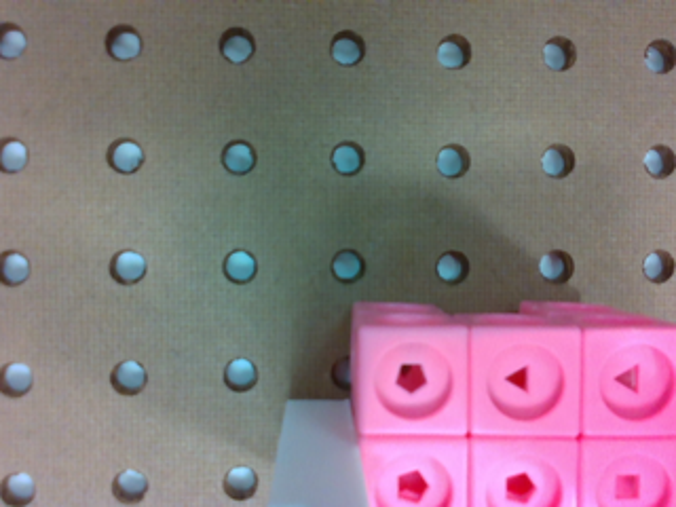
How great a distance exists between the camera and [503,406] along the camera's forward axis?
10.9 centimetres

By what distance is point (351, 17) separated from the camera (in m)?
0.143

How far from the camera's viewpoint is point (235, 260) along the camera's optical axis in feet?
0.475

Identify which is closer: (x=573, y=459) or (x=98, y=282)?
(x=573, y=459)

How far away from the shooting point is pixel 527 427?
109 millimetres

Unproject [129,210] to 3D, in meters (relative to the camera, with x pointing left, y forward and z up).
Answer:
(0.045, 0.141, 0.009)

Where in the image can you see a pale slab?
[315, 453]

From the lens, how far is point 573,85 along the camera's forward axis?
14.7cm

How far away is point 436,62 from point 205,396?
0.090 metres

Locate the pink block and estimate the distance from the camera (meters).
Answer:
[518,406], 0.109 meters

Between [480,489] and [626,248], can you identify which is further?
[626,248]

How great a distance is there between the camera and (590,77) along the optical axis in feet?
0.485

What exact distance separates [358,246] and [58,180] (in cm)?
6.6

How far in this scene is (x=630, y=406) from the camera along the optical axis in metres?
0.110

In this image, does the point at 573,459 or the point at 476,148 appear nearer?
the point at 573,459

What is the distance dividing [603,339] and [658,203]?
56 mm

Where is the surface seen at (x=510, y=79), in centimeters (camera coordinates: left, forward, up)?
(-3.8, 14.6, 3.9)

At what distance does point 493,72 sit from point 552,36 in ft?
0.052

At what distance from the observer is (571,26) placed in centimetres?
14.7
